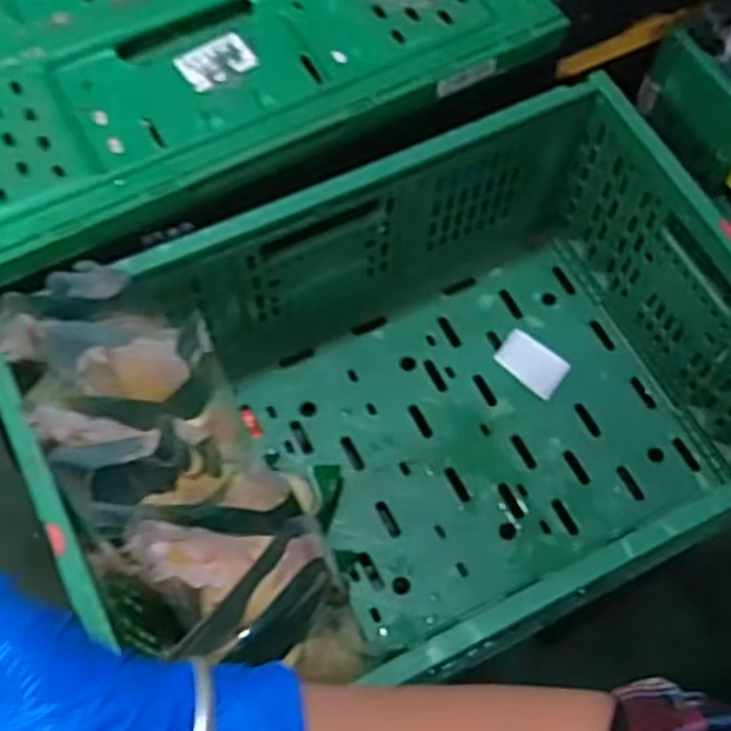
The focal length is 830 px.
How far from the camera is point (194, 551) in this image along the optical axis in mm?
600

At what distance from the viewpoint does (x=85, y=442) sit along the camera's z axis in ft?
1.985

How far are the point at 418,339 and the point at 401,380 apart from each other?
0.159 ft

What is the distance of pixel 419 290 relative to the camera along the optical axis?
88.9 cm

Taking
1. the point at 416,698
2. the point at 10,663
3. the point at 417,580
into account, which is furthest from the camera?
the point at 417,580

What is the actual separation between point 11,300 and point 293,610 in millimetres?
313

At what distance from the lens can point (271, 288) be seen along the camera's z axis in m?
0.770

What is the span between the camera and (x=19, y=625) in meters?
0.285

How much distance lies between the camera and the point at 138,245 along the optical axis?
67.8 centimetres

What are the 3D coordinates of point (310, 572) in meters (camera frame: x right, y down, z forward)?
(-0.035, 0.133, 0.521)

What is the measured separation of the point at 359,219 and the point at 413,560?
320 mm

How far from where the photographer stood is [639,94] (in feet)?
2.813

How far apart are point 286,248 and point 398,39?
19.7 centimetres

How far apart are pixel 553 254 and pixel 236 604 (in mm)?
544

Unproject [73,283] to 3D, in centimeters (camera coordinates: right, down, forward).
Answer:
(-21.8, -5.9, 62.8)

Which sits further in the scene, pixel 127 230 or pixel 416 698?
pixel 127 230

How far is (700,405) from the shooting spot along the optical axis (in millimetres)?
800

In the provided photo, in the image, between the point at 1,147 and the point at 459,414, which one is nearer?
the point at 1,147

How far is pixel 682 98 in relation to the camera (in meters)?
0.804

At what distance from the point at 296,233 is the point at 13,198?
222mm

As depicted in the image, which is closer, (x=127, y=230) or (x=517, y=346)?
(x=127, y=230)

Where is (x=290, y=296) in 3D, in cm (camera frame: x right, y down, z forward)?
(-7.1, -6.3, 79.6)

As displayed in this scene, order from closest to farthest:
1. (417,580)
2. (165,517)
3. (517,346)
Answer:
1. (165,517)
2. (417,580)
3. (517,346)
